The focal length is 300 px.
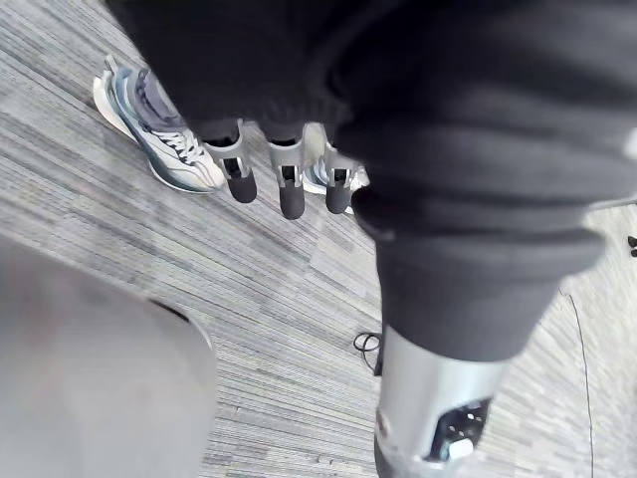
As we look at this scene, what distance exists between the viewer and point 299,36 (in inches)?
2.83

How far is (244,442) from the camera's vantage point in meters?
0.637

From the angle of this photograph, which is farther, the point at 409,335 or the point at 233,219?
the point at 233,219

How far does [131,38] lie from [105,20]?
65.3 centimetres

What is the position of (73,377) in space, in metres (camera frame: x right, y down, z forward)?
(-0.120, 0.060, 0.144)

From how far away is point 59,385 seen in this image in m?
0.137

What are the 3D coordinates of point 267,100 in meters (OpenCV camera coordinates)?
(-0.019, -0.047, 0.094)

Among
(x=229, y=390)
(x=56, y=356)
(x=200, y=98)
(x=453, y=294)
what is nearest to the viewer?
(x=453, y=294)

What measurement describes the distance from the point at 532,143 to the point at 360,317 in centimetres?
80.7

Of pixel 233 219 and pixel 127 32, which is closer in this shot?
pixel 127 32

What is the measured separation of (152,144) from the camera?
53.6cm

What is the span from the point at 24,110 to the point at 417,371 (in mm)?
665

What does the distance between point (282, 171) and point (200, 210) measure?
47.5cm

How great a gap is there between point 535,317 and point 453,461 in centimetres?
5.5

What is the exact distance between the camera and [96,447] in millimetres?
140

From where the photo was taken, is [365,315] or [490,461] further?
[490,461]

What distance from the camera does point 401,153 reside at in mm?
66

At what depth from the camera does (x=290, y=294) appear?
712mm

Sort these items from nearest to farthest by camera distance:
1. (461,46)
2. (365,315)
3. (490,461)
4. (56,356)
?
(461,46), (56,356), (365,315), (490,461)

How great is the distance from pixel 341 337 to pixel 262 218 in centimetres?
36.9

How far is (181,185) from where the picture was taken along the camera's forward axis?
22.50 inches

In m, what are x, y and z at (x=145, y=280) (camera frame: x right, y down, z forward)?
(-0.322, 0.053, 0.540)

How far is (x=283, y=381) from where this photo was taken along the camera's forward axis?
2.280ft
